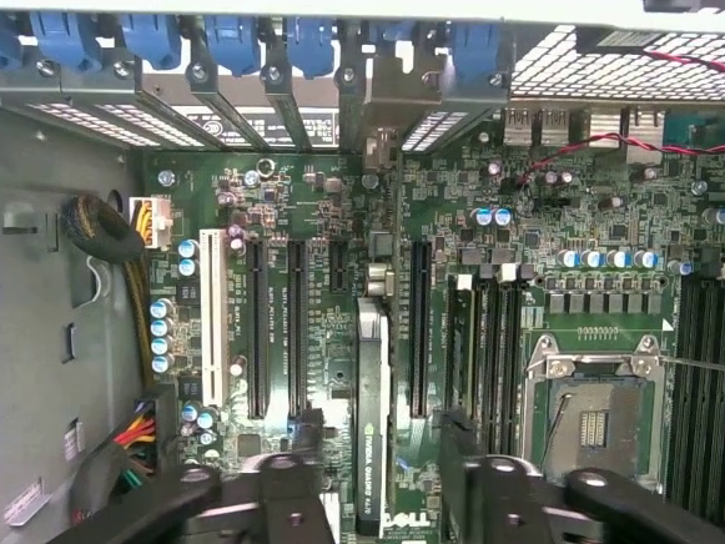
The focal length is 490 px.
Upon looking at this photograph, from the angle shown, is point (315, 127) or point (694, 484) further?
point (694, 484)

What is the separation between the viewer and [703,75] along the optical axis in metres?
0.17

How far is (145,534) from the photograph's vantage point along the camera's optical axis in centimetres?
7.9

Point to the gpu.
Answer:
(372, 388)

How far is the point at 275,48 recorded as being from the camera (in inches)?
5.17

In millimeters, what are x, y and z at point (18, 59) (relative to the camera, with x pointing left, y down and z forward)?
(89, -55, 125)

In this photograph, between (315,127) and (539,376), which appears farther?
(539,376)

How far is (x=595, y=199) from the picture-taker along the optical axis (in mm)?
250

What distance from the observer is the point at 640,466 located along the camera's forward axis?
26.4cm

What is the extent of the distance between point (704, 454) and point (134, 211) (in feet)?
1.04

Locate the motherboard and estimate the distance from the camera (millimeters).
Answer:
(585,215), 251 millimeters

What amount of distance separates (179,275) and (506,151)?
174mm

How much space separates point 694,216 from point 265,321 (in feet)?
0.75

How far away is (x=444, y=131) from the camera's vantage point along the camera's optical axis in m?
0.18

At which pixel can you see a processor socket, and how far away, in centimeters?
(598, 422), 26.0 centimeters

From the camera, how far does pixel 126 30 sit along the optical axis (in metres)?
0.12

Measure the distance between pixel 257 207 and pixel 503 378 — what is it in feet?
0.50

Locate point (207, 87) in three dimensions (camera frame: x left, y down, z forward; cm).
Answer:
(4.3, -5.1, 13.4)

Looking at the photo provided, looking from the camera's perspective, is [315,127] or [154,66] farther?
[315,127]

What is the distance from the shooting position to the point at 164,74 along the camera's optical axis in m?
0.13
